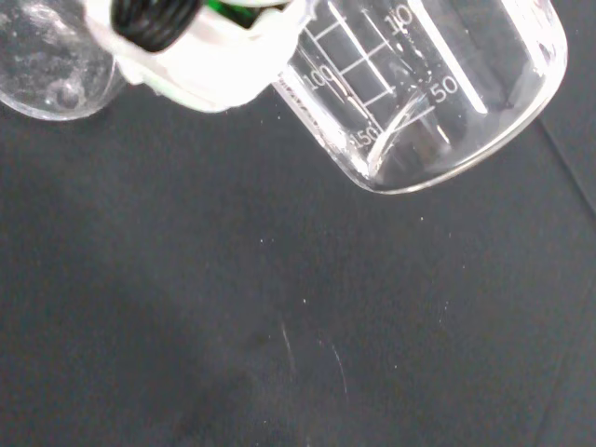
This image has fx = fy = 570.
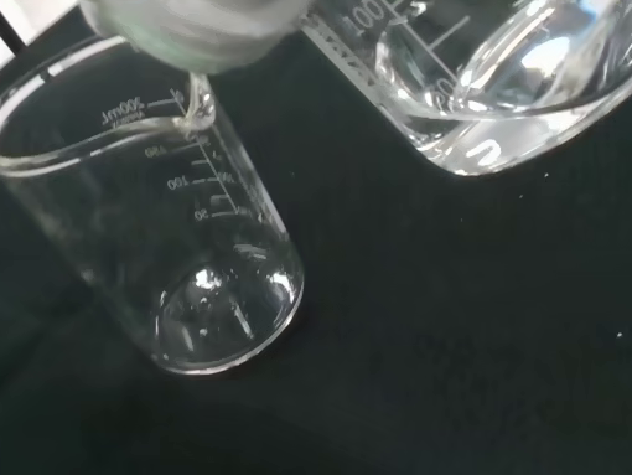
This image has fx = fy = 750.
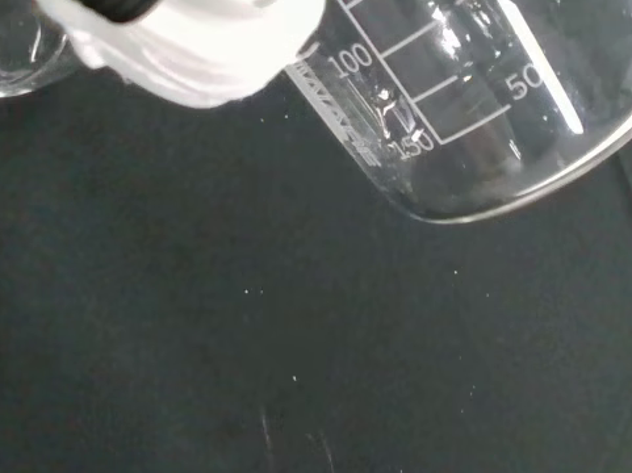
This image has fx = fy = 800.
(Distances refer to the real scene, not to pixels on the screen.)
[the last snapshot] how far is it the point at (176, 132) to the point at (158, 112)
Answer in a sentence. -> They're about 0.4 inches apart.
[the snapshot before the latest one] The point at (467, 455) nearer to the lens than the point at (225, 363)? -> Yes
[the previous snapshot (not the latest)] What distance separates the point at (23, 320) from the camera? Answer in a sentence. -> The point at (23, 320) sits about 12.1 inches away.
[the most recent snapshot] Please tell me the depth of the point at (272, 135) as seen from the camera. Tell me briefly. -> Roughly 12.6 inches from the viewpoint.
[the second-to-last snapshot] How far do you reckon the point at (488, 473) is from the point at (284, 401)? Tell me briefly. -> About 2.6 inches apart.
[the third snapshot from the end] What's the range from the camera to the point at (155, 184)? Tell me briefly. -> Roughly 10.6 inches from the viewpoint.
